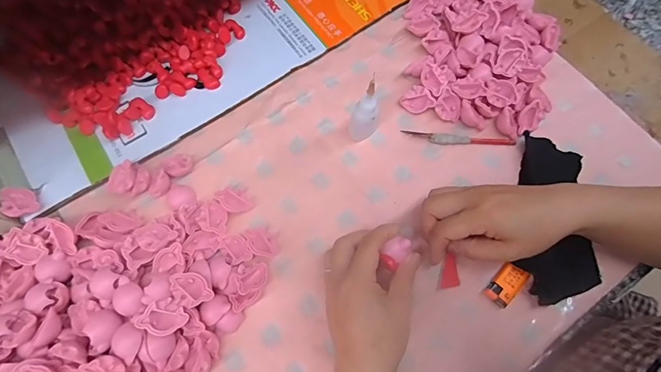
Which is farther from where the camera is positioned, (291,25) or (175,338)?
(291,25)

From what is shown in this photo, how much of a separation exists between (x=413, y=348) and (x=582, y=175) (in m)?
0.251

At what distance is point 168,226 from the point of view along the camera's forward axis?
1.117ft

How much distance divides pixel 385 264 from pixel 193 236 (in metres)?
0.183

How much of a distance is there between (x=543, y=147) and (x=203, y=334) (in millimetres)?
383

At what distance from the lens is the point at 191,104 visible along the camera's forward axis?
401 mm

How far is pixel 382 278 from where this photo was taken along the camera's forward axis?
0.990 ft

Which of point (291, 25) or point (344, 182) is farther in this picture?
point (291, 25)

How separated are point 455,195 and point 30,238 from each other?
0.389m

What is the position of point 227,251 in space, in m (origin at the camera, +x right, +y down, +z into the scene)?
(-0.099, 0.063, 0.348)

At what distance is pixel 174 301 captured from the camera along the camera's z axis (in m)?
0.303

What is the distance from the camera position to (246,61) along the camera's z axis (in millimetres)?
420

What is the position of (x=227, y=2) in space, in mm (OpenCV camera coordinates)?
(-122, -218, 432)

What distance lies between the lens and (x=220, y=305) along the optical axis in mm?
321

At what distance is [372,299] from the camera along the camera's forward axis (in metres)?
0.280

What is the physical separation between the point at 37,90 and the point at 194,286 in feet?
0.911

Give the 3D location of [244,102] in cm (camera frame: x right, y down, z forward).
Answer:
(-9.5, -9.3, 40.3)

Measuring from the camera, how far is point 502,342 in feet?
1.075

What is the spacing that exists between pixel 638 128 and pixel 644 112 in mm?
23

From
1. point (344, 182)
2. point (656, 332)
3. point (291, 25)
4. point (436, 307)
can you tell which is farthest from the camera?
point (291, 25)

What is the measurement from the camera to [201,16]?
1.375 ft

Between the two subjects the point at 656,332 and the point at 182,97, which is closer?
the point at 656,332

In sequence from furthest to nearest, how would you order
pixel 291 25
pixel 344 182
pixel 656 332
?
pixel 291 25
pixel 344 182
pixel 656 332
